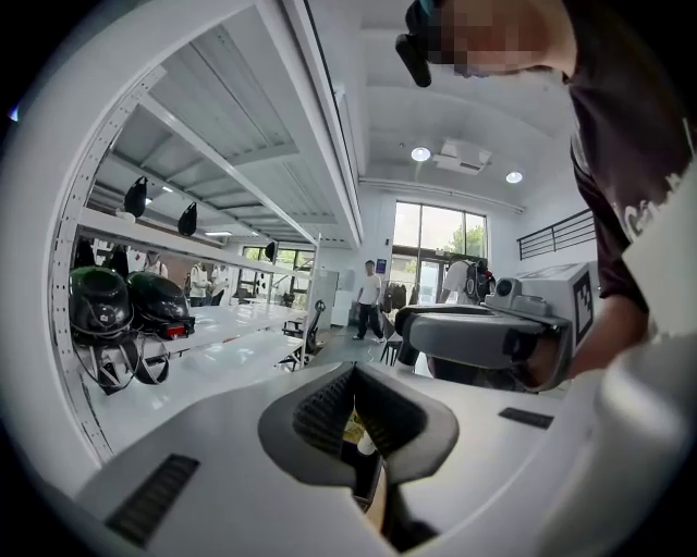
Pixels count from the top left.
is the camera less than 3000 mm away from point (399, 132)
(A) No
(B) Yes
A
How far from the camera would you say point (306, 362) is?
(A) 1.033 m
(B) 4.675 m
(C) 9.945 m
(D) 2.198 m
D
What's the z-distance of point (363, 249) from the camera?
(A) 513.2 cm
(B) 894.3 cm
A
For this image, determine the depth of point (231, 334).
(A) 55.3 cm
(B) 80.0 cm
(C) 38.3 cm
B
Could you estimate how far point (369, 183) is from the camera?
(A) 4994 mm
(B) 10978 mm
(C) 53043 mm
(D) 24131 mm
A
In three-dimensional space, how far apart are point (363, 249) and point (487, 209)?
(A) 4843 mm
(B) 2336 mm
A
